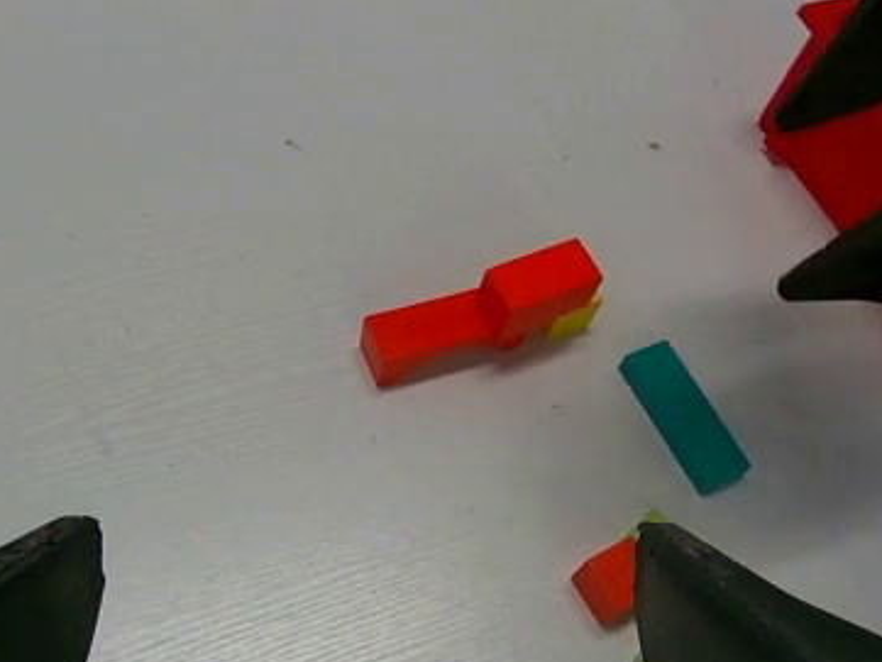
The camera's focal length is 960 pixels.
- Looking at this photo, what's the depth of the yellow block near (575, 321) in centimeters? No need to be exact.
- 47 centimeters
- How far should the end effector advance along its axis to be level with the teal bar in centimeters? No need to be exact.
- 23 centimeters
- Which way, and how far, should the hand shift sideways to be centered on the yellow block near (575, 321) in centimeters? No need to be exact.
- 9 centimeters to the right
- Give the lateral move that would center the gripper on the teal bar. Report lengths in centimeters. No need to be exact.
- 13 centimeters to the right
